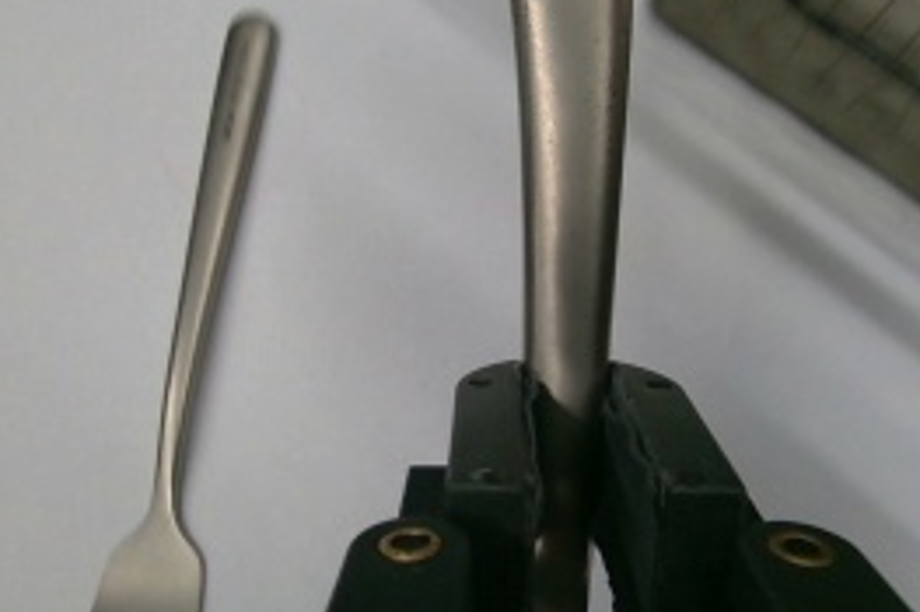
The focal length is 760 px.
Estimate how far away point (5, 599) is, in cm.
16.8
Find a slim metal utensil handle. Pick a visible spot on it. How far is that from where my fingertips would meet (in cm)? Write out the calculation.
Where the fingertips would meet: at (545, 411), depth ≈ 11.2 cm
Slim metal utensil handle: at (246, 64), depth ≈ 19.5 cm
Ahead = object depth − fingertip depth = 19.5 − 11.2 = 8.3 cm
Right of the fingertips ≈ -7.0 cm
Down from the fingertips ≈ -8.5 cm
Total distance = √(ahead² + right² + down²) = √(8.3² + (-7.0)² + (-8.5)²) = 13.8 cm
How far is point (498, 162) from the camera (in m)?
0.186
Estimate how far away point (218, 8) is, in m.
0.203
